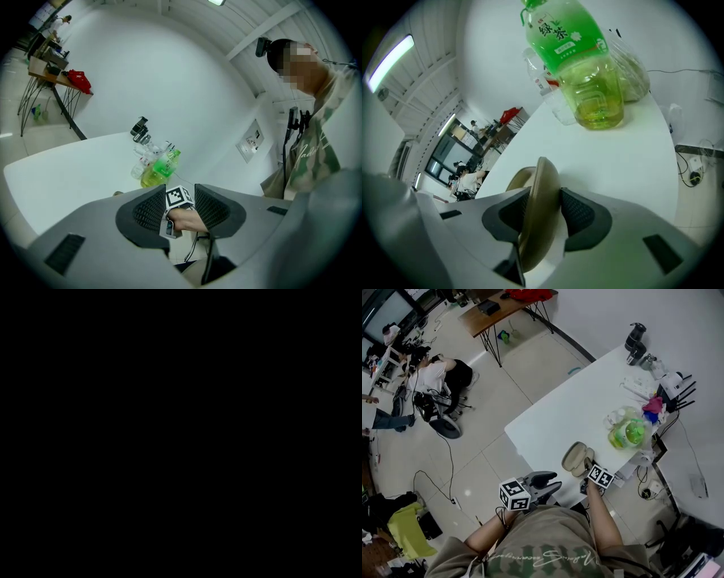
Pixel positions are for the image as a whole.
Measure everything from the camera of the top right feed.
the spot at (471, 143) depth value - 391.1 centimeters
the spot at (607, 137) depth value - 15.9 centimeters
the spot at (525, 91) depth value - 113.5 centimeters
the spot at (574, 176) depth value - 15.9 centimeters
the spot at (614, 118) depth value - 13.6 centimeters
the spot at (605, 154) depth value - 14.4 centimeters
